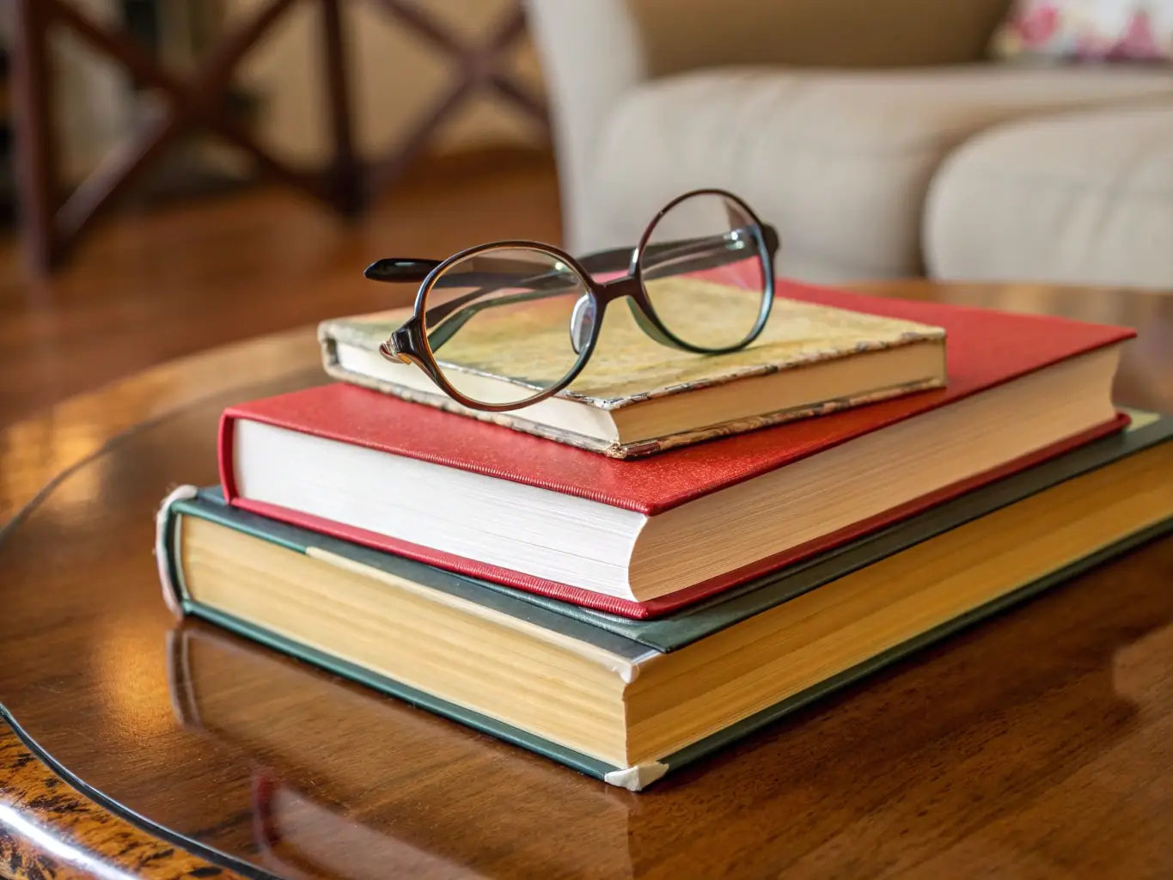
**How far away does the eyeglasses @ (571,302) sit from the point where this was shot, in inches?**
23.8 inches

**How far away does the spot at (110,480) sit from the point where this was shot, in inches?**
29.8 inches

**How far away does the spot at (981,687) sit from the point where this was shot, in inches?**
22.3 inches

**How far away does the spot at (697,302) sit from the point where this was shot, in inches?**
26.4 inches

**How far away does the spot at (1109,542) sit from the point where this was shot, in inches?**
25.8 inches

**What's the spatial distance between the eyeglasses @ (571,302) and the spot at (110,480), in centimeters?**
23.2 centimeters

